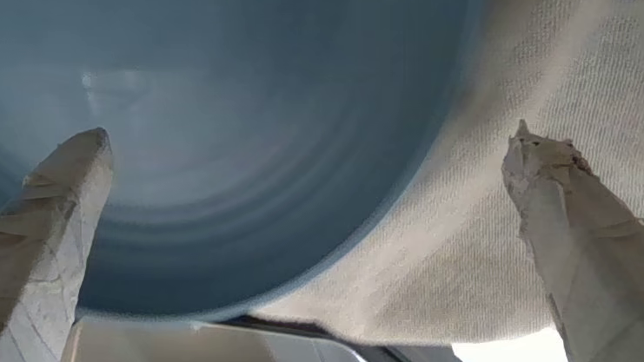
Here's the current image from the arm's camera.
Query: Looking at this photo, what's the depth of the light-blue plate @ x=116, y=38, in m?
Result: 0.153 m
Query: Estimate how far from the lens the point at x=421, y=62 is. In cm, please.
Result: 12.7 cm
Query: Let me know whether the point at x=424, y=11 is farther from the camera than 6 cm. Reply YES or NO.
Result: YES
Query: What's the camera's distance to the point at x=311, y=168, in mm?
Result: 151 mm
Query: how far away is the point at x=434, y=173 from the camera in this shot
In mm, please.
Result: 141 mm
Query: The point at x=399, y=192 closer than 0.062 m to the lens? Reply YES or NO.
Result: NO
